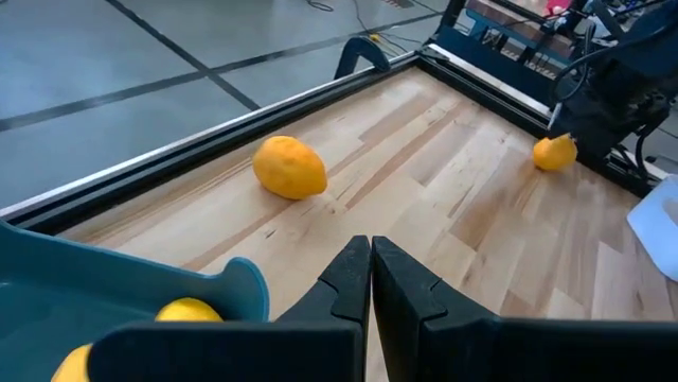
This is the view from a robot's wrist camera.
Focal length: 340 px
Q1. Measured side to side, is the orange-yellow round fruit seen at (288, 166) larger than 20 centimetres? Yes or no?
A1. no

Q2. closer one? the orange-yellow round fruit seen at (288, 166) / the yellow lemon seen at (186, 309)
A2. the yellow lemon

